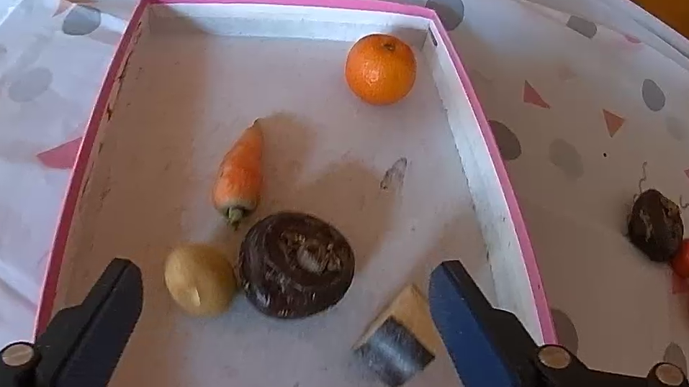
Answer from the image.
Please determine how far apart the dark round fruit at <297, 264> and the carrot at <242, 170> are. [meters]
0.050 meters
What does the dark round fruit at <297, 264> measure across (meters)?
0.045 meters
Give me the range from the camera to the carrot. [meters]
0.190 meters
Judging by the image, how wide do you think the carrot is (meters)?
0.019 meters
What distance is the dark round fruit at <297, 264> from the camera at (meters)?
0.160 meters
